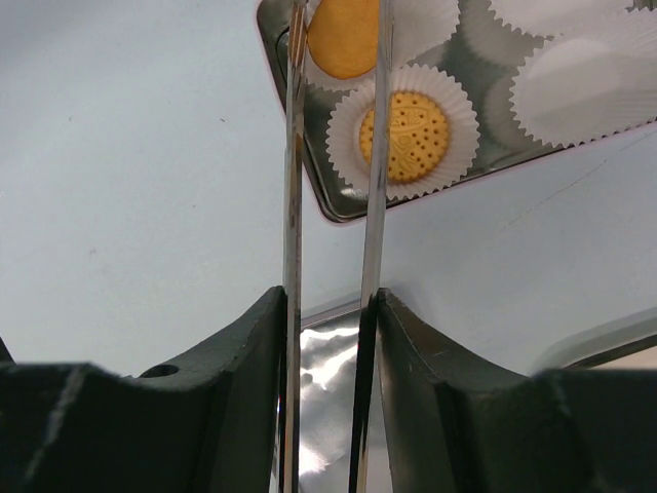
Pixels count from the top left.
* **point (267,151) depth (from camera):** 10 in
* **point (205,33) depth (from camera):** 9 in
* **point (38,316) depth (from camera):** 11 in
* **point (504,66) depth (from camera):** 8 in
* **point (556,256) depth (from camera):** 9 in
